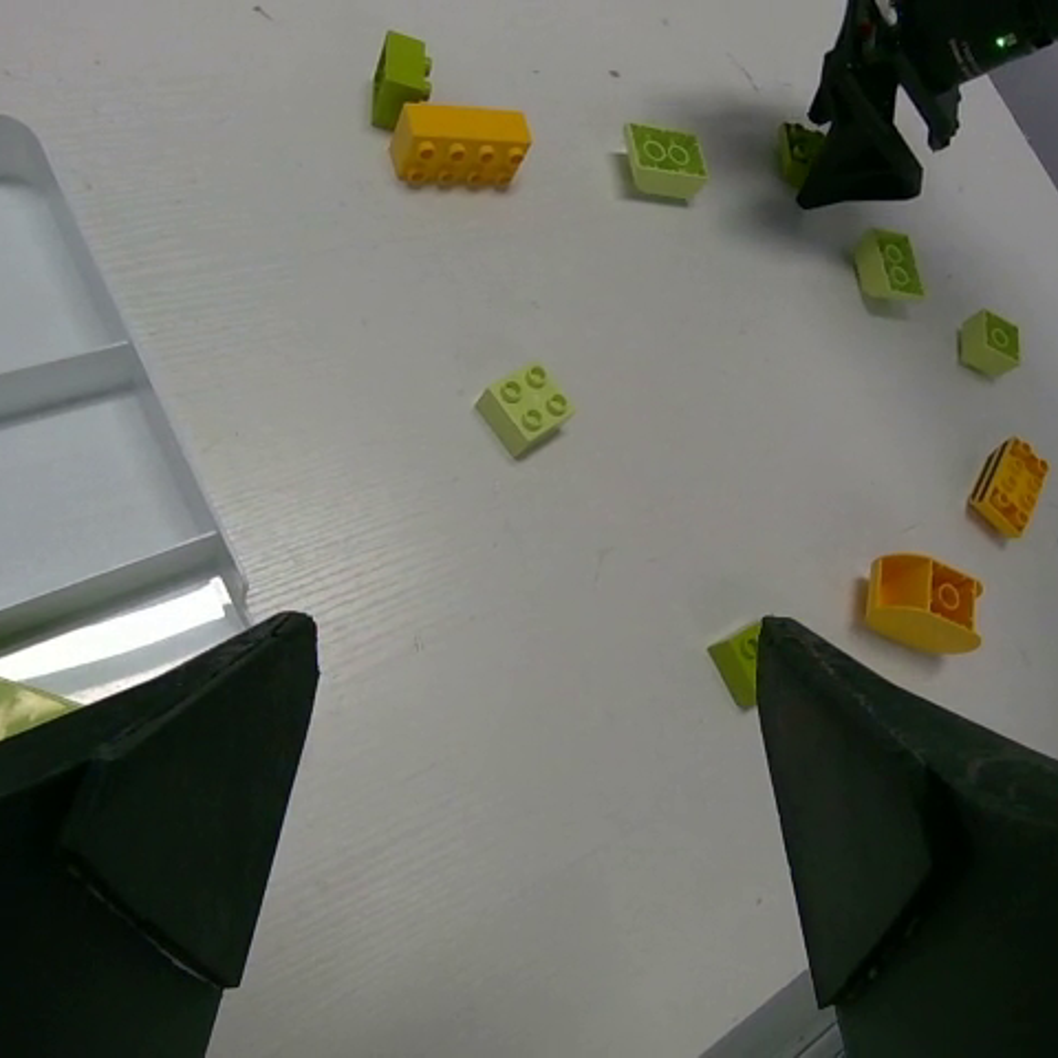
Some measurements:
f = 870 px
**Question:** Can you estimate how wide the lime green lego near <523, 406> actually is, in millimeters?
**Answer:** 35 millimeters.

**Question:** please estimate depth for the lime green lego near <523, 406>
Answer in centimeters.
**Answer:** 39.8 centimeters.

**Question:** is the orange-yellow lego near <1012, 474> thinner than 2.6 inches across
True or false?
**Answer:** True.

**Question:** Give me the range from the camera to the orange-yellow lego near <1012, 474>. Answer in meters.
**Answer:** 0.528 meters.

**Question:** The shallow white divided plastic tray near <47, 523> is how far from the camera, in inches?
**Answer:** 12.5 inches.

